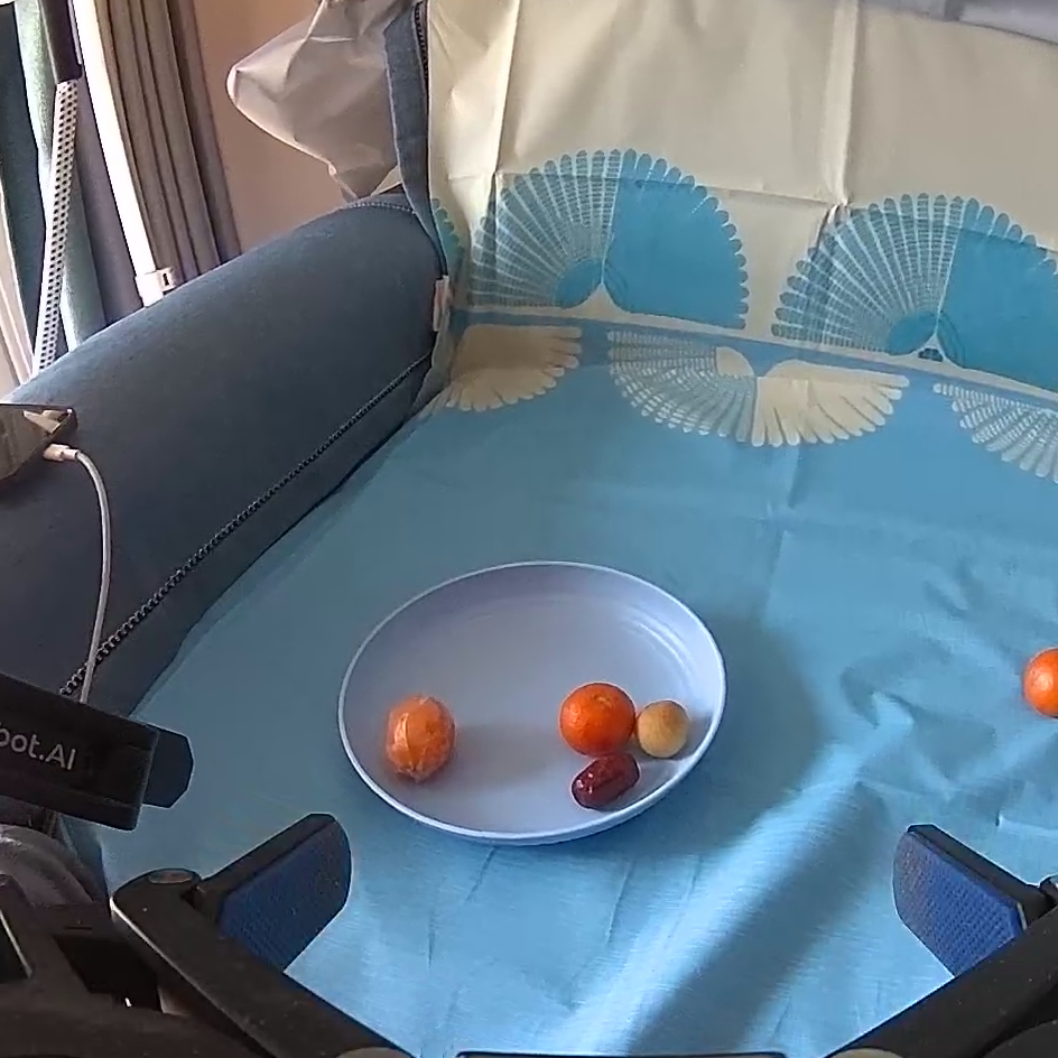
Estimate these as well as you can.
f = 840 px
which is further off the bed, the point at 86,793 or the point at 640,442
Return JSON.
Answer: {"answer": "point at 86,793"}
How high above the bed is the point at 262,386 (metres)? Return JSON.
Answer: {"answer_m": 0.10}
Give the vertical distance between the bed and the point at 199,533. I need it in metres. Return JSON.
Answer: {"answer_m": 0.05}
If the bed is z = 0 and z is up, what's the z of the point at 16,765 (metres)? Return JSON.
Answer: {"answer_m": 0.22}
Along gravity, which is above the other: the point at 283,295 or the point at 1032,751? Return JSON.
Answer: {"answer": "point at 283,295"}
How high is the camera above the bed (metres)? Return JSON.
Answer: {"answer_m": 0.32}
